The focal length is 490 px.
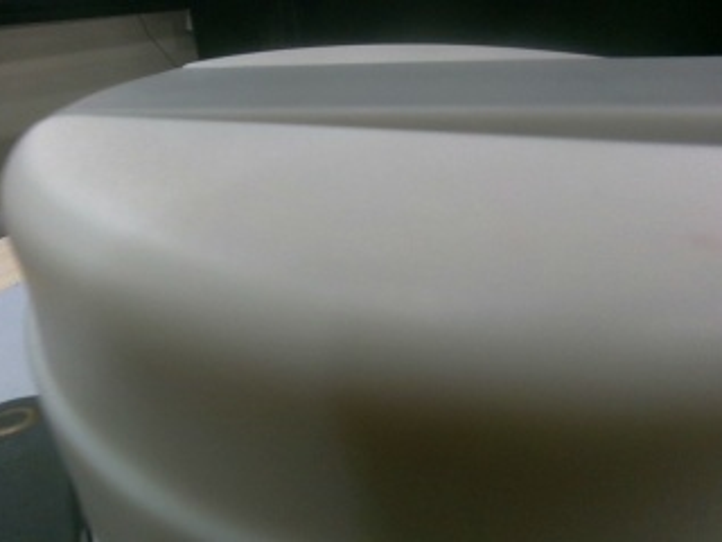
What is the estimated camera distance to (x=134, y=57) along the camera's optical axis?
1309mm

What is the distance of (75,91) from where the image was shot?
4.022 ft

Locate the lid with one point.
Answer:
(418, 281)

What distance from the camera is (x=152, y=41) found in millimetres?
1334

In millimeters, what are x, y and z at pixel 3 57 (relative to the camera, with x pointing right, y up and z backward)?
(-812, 484, -1083)

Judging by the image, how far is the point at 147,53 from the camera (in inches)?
52.46

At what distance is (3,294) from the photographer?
0.779 ft

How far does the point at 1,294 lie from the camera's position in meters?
0.237

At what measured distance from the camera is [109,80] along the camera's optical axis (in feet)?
4.204

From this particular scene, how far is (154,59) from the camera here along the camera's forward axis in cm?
135.2
